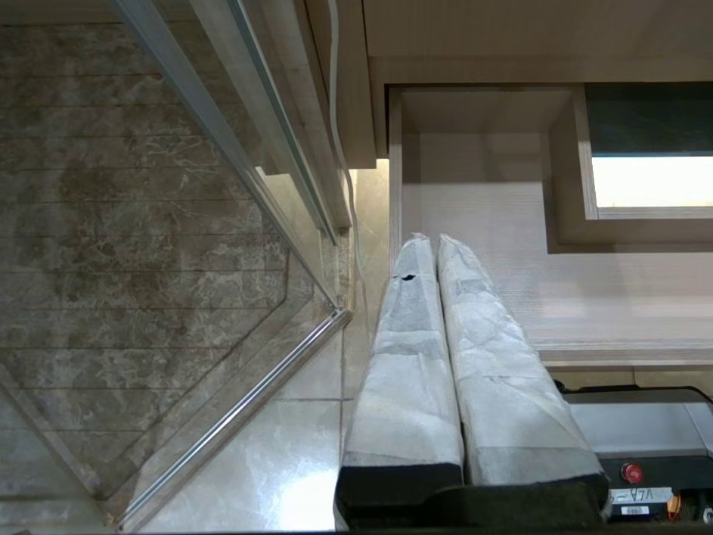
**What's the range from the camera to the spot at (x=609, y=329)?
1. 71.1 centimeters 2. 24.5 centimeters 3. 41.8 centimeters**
1

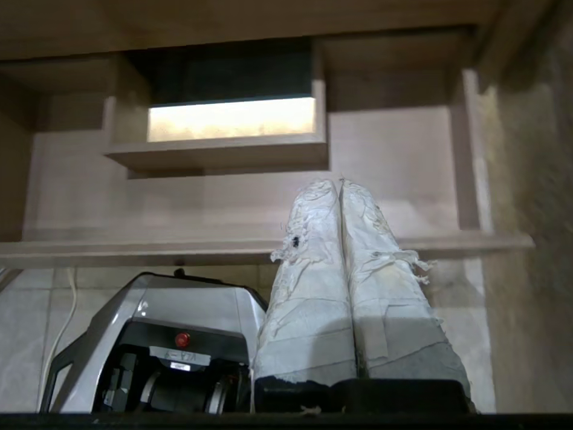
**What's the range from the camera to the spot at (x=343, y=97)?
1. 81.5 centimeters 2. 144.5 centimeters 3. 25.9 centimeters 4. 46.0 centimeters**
1

